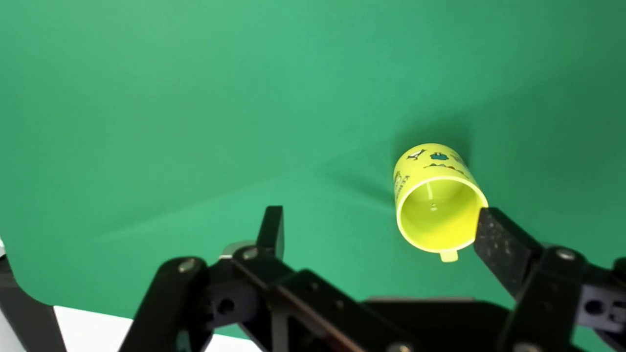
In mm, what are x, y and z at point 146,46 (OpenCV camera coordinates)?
(-195, -152, 416)

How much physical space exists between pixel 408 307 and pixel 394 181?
329 mm

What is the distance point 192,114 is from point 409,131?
0.861 feet

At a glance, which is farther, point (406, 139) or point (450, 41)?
point (406, 139)

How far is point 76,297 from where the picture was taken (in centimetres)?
62.3

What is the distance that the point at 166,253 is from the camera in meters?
0.548

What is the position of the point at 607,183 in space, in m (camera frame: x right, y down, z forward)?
(0.333, 0.007, 0.409)

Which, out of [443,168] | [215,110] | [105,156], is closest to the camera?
[443,168]

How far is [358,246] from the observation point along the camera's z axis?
1.618ft

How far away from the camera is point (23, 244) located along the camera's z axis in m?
0.585

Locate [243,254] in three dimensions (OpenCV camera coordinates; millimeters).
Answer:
(-22, 24, 113)

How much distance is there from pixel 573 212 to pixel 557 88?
157 mm

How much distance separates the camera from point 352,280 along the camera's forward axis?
20.42 inches

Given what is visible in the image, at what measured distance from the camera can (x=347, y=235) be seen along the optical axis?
488 mm

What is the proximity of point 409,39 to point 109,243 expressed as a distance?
51.7 cm

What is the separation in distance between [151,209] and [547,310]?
1.707 feet

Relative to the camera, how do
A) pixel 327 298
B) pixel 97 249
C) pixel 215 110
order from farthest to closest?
pixel 97 249
pixel 215 110
pixel 327 298

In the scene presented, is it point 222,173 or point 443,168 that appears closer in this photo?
point 443,168

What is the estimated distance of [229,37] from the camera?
0.399 m

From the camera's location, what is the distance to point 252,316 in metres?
0.116

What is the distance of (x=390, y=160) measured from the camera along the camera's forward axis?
433 mm

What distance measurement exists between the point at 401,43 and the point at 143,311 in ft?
1.188

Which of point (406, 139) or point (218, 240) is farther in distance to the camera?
point (218, 240)
